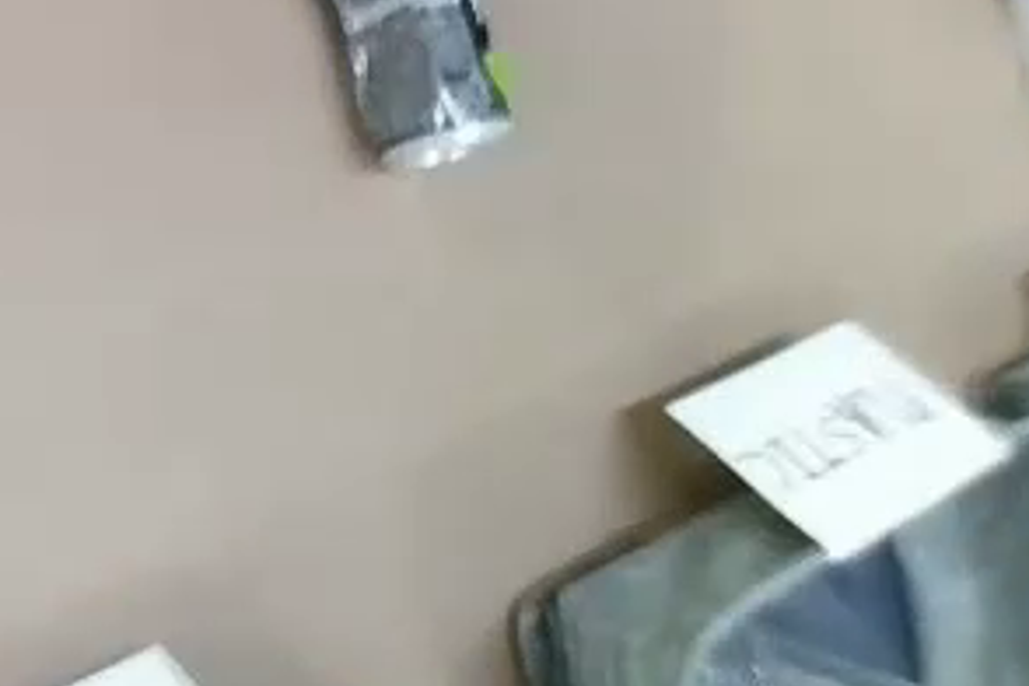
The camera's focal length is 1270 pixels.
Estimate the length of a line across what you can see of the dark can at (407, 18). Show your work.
Actual size ≈ 5.3 cm
Opposite edges: (342, 35), (478, 0)
Size in pixels = sqrt((478 - 342)^2 + (35 - 0)^2) = 140 px
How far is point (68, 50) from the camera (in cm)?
41.9
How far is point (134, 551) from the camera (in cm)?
43.2
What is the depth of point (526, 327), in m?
0.515
